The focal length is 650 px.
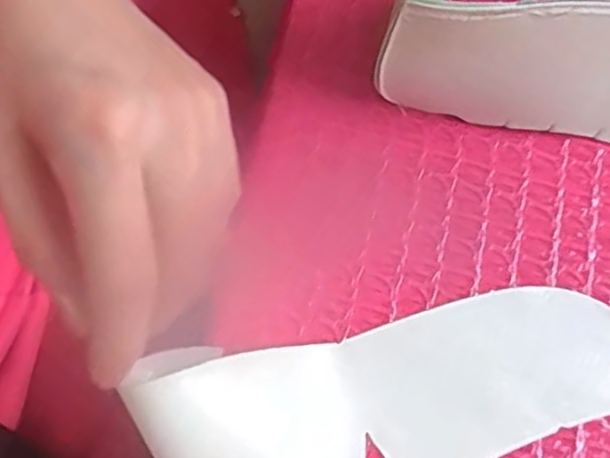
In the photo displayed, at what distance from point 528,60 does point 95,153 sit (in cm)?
20.5

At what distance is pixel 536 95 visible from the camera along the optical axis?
30.3 cm

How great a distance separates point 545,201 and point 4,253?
270mm

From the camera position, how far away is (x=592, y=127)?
32.1 cm

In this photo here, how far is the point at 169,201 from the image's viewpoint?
166 millimetres

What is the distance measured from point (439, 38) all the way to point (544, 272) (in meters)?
0.115

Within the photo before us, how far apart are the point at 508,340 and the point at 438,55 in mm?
122

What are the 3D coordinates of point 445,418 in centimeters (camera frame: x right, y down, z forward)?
(5.4, 7.2, 27.7)

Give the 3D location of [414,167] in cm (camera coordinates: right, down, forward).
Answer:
(5.1, -3.1, 31.3)

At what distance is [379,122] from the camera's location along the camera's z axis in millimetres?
316

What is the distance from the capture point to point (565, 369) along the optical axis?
290mm

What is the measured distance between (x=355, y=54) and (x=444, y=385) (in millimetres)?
160

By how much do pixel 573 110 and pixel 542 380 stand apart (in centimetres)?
12.2

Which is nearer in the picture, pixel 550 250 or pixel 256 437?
pixel 256 437

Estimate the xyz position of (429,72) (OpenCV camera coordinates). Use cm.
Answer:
(5.4, -7.0, 28.6)

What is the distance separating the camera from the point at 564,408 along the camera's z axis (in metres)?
0.286

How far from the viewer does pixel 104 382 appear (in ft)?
0.596

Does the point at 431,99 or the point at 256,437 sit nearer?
the point at 256,437

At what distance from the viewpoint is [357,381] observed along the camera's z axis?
0.909 feet

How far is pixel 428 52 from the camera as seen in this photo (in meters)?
0.273
